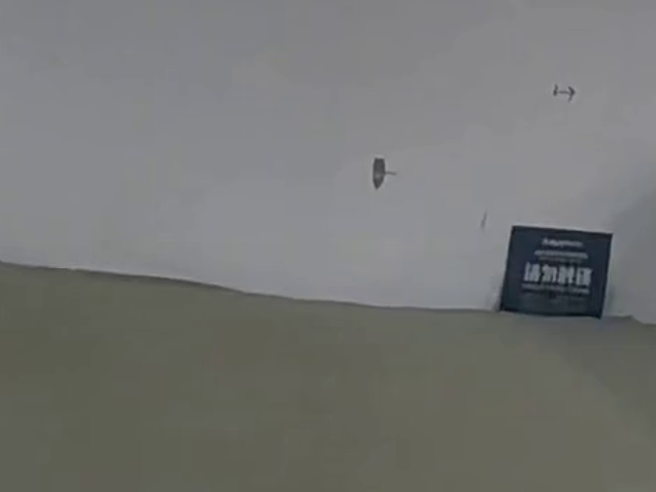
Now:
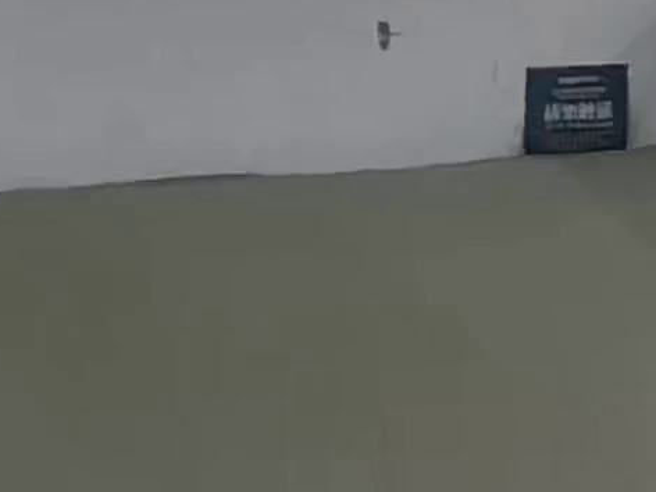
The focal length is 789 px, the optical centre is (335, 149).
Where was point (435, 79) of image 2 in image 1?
[422, 225]
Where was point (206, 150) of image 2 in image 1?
[184, 256]
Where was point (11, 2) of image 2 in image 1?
[21, 73]
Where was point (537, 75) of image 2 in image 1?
[521, 234]
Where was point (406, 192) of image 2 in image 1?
[377, 328]
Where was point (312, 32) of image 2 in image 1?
[308, 157]
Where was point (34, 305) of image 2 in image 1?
out of view
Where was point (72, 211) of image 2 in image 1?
[43, 289]
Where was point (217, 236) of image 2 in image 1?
[183, 339]
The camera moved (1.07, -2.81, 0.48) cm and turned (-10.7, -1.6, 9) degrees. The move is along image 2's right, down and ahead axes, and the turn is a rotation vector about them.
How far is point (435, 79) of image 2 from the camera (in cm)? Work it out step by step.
Match in image 1: (422, 225)
Lens distortion: small
Corrected for the turn = (422, 225) rotated by (10.7, 1.6, -9) degrees = (444, 61)
Parallax in y = 61 - 79 = -18 px
Pixels from centre = 61 - 149 = -88 px
Depth = (focal length * move down - pixels from centre * move ahead) / parallax = (789 * (-2.81) - (-88) * 0.48) / (-18) = (-2217.09 - (-42.24)) / (-18) = -2174.85 / (-18) = 120.8 cm
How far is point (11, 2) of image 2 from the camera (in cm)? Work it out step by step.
Match in image 1: (21, 73)
Lens distortion: too large to triangulate
Estimated depth: about 107.3 cm
